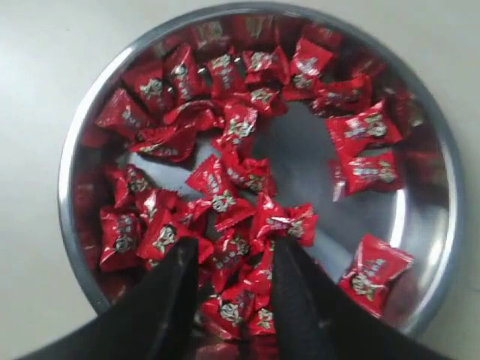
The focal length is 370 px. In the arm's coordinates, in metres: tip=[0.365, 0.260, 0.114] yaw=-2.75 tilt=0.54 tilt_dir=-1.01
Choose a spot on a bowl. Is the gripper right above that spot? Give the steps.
Bowl: pixel (418, 217)
Going straight down, the gripper lands at: (251, 247)
Offset right in the image ≈ 0.102 m
Offset up in the image ≈ 0.019 m
Image right, in the arm's axes = (cos(yaw), sin(yaw)) = (cos(-2.75), sin(-2.75)) = (-0.924, -0.382)
Image up, in the arm's axes = (-sin(yaw), cos(yaw)) = (0.382, -0.924)
Move = offset right × image right + offset up × image up = 0.102 × (-0.924, -0.382) + 0.019 × (0.382, -0.924) = (-0.087, -0.057) m
New position = tip + move = (0.365, 0.260) + (-0.087, -0.057) = (0.278, 0.203) m
Distance to move = √((-0.087)² + (-0.057)²) = 0.104 m
Lined up (within 0.02 m)? 0.104 ≥ 0.02, so no
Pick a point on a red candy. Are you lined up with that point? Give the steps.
Red candy: pixel (379, 262)
Going straight down, the gripper lands at: (251, 247)
Offset right in the image ≈ 0.075 m
Offset up in the image ≈ -0.007 m
Image right, in the arm's axes = (cos(yaw), sin(yaw)) = (cos(-2.75), sin(-2.75)) = (-0.924, -0.382)
Image up, in the arm's axes = (-sin(yaw), cos(yaw)) = (0.382, -0.924)
Move = offset right × image right + offset up × image up = 0.075 × (-0.924, -0.382) + (-0.007) × (0.382, -0.924) = (-0.072, -0.022) m
New position = tip + move = (0.365, 0.260) + (-0.072, -0.022) = (0.293, 0.238) m
Distance to move = √((-0.072)² + (-0.022)²) = 0.075 m
Lined up (within 0.02 m)? 0.075 ≥ 0.02, so no
